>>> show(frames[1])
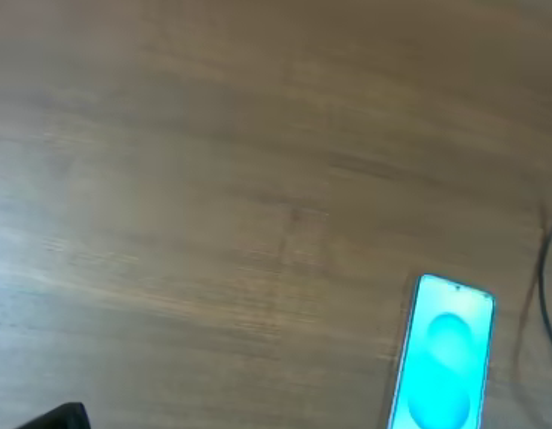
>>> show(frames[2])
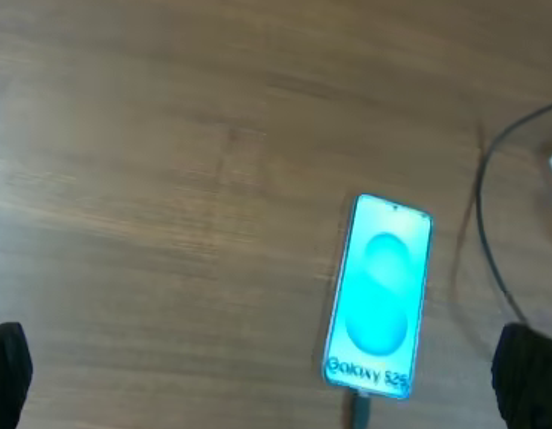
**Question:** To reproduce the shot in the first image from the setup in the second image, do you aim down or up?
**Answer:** Up

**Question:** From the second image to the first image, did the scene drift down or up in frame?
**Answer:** Down

